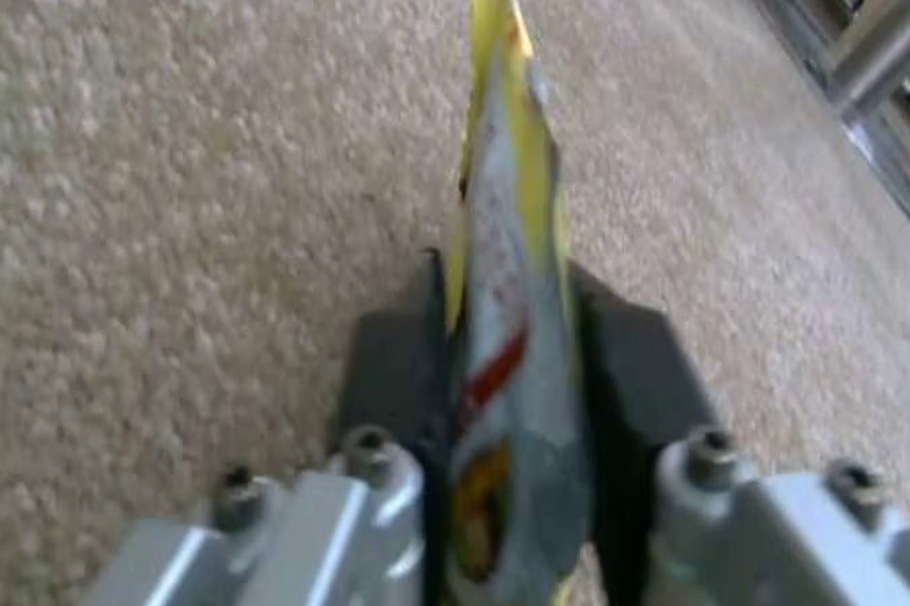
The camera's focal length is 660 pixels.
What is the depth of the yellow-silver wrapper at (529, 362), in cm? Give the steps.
Physical size ≈ 2.2 cm
Opposite edges: (450, 363), (581, 362)
Apparent size = √((581 - 450)² + (363 - 362)²) = 131 px
Depth = focal length × physical size / apparent size = 660 × 2.2 / 131 = 11.1 cm
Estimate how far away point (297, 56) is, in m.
0.172
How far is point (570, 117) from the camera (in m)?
0.268
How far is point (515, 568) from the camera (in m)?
0.100
